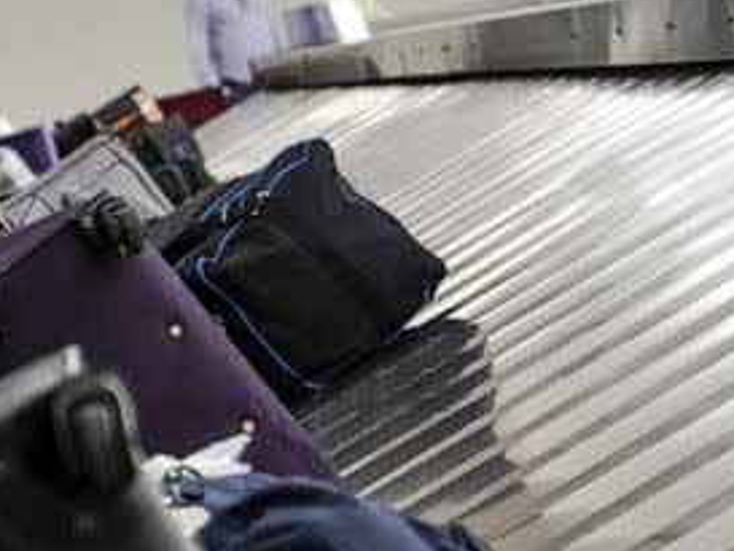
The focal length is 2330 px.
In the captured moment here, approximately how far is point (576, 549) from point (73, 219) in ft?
3.16

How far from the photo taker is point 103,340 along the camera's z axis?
3111 millimetres

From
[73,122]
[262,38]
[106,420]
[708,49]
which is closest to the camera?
[106,420]

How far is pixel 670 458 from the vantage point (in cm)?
264

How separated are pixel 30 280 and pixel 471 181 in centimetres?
233

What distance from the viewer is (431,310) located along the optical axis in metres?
4.11

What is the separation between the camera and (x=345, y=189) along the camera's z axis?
4014mm

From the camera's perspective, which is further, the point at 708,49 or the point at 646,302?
the point at 708,49

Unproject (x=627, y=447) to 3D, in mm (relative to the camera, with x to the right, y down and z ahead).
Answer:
(311, 206, 2764)

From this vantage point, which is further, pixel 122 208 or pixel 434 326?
pixel 434 326

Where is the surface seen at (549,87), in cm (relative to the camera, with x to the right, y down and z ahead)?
(50, -51, 630)

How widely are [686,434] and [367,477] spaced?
64cm

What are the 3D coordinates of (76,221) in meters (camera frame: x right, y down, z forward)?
(-0.39, -0.07, 3.13)

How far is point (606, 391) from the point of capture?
304 centimetres

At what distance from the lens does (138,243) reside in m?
3.18

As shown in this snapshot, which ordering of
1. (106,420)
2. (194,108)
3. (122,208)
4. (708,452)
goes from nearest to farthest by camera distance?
(106,420) < (708,452) < (122,208) < (194,108)

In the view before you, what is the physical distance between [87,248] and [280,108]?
266 inches

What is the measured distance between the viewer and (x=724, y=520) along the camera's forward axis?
92.8 inches

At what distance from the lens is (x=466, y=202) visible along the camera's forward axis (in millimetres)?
5021

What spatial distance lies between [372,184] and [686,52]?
1.03 m

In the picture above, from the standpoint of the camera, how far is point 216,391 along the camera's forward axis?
312cm

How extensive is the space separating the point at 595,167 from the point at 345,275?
97 cm
